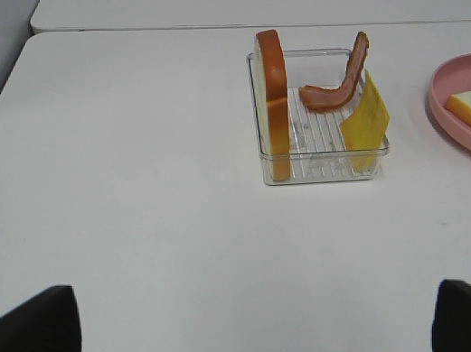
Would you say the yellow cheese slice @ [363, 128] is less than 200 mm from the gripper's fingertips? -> no
